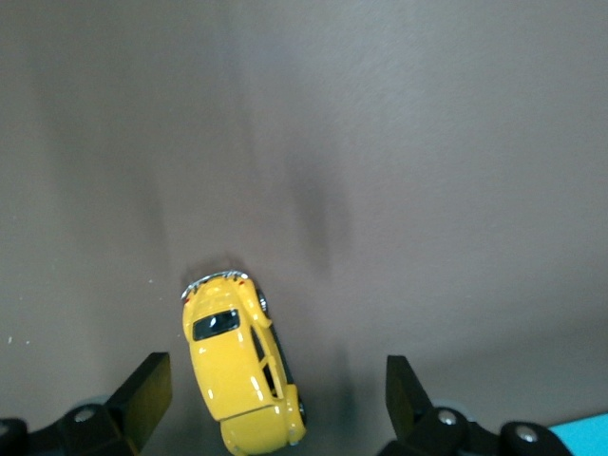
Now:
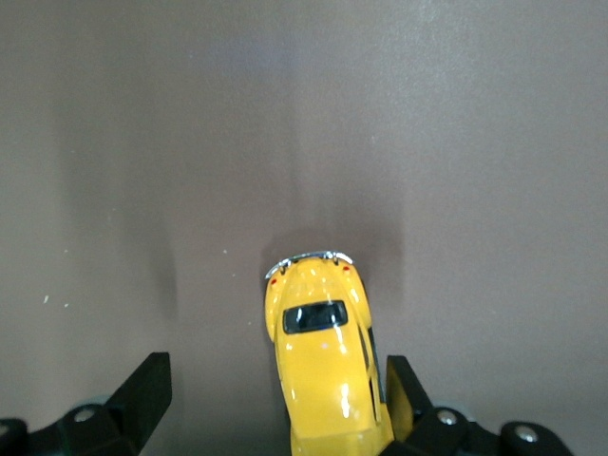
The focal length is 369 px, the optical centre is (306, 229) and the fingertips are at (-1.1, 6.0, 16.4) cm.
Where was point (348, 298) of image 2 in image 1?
[242, 306]
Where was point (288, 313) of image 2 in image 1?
[196, 325]
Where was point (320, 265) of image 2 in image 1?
[222, 282]
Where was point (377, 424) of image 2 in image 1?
[278, 400]
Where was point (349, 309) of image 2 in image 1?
[242, 315]
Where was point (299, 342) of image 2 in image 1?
[205, 346]
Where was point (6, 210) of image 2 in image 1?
out of view
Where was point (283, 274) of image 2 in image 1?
[195, 293]
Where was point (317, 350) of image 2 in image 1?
[219, 350]
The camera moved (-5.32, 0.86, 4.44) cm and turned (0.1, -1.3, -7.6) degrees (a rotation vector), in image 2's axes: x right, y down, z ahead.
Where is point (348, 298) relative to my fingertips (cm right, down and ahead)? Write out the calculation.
Match in image 1: (242, 306)
Lens distortion: small
Without the rotation = (242, 306) rotated by (-0.1, 1.3, 7.6) degrees = (241, 298)
Shift in x = 241 − 348 = -107 px
Pixels from centre = 241 − 306 = -65 px
Depth = (focal length × move right − pixels from centre × move ahead) ÷ shift = (369 × (-5.32) − (-65) × 4.44) ÷ (-107) = (-1963.08 − (-288.6)) ÷ (-107) = -1674.48 ÷ (-107) = 15.6 cm
Right of the camera = (x − centre x) × depth ÷ focal length = (348 − 306) × 15.6 ÷ 369 = 1.8 cm
Down from the camera = (y − centre y) × depth ÷ focal length = (298 − 229) × 15.6 ÷ 369 = 2.9 cm
Offset = (right, down, depth) − fingertips = (1.8, 2.9, 15.6) − (-1.1, 6.0, 16.4) = (2.9, -3.1, -0.8) cm
Is that point where the fingertips would close? no
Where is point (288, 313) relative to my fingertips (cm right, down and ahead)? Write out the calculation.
Match in image 1: (196, 325)
Lens distortion: small
Without the rotation = (196, 325) rotated by (-0.1, 1.3, 7.6) degrees = (193, 310)
Shift in x = 193 − 288 = -95 px
Pixels from centre = 193 − 306 = -113 px
Depth = (focal length × move right − pixels from centre × move ahead) ÷ shift = (369 × (-5.32) − (-113) × 4.44) ÷ (-95) = (-1963.08 − (-501.72)) ÷ (-95) = -1461.36 ÷ (-95) = 15.4 cm
Right of the camera = (x − centre x) × depth ÷ focal length = (288 − 306) × 15.4 ÷ 369 = -0.8 cm
Down from the camera = (y − centre y) × depth ÷ focal length = (313 − 229) × 15.4 ÷ 369 = 3.5 cm
Offset = (right, down, depth) − fingertips = (-0.8, 3.5, 15.4) − (-1.1, 6.0, 16.4) = (0.3, -2.5, -1.0) cm
Is that point where the fingertips would close? no
